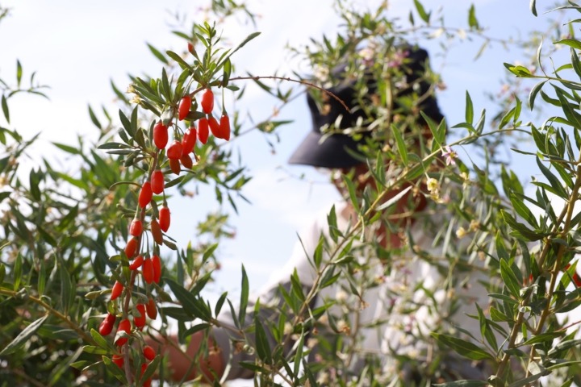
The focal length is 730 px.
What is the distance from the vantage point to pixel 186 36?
1.38 meters

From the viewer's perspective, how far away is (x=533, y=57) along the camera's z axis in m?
1.69

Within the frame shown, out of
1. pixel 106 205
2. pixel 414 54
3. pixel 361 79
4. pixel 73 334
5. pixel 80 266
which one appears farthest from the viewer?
pixel 414 54

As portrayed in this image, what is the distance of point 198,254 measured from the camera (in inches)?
69.7

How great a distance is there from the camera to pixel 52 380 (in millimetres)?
1062

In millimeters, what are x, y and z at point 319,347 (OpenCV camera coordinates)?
(61, 317, 1502)

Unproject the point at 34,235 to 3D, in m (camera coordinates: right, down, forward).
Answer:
(-0.40, 0.07, 1.15)

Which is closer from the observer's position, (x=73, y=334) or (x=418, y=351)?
(x=73, y=334)

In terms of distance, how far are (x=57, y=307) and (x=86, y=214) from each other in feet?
1.39

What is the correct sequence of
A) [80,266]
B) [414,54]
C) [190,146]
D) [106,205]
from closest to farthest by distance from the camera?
[190,146] → [80,266] → [106,205] → [414,54]

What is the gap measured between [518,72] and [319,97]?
2.89ft

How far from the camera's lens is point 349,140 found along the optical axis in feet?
7.11

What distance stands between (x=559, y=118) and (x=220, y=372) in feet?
5.28

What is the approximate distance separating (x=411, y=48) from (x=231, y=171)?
2.77 ft

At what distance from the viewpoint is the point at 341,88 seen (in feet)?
5.81

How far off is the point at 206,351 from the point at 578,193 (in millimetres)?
471

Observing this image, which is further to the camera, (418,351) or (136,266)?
(418,351)

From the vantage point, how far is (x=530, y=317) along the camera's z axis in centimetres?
64

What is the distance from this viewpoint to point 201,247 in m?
1.93

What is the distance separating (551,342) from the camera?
0.65 meters

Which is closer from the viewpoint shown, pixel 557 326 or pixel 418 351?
pixel 557 326

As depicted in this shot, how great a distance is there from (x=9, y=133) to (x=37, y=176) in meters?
0.09

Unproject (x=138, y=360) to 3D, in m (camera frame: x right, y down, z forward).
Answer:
(-0.13, 0.14, 0.61)
